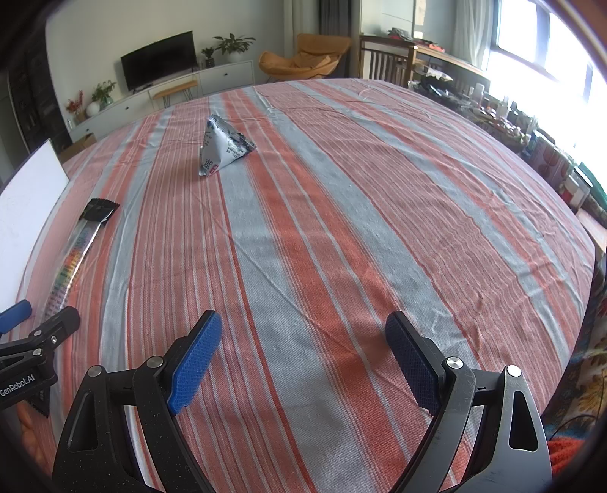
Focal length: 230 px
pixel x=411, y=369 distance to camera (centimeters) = 7.8
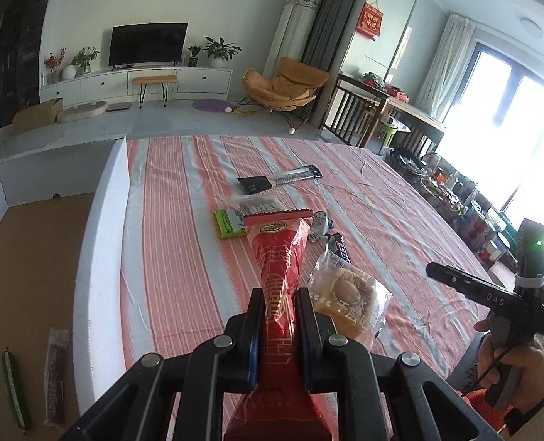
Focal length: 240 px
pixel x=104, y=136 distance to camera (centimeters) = 149.2
